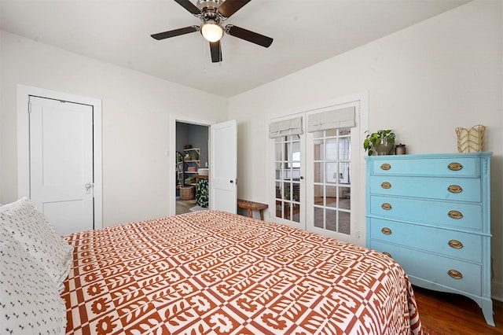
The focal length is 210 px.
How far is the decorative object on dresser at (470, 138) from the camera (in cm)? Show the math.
Edges: (455, 131), (485, 131)
Actual span ≈ 26.4 cm
Apparent span = 485 - 455 = 30 px
Depth = focal length · actual span / apparent span = 210 · 26.4 / 30 = 184.8 cm
